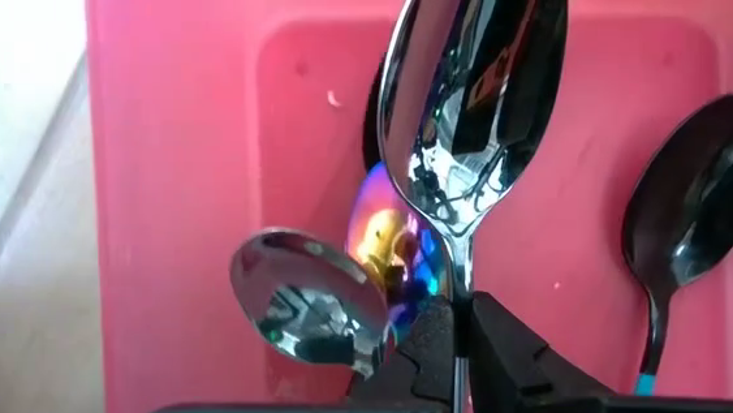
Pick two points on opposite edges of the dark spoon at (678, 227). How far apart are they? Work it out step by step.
True span ≈ 3.4 cm
Edges: (631, 199), (725, 255)
Span in pixels = √((725 - 631)² + (255 - 199)²) = 109 px
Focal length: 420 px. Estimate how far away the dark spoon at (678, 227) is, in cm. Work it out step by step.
Depth = focal length × true span / span in pixels = 420 × 3.4 / 109 = 13.1 cm
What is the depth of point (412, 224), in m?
0.12
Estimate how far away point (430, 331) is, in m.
0.08
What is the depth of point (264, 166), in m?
0.14
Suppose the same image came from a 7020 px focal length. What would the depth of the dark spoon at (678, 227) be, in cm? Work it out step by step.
Depth = focal length × true span / span in pixels = 7020 × 3.4 / 109 = 219.0 cm
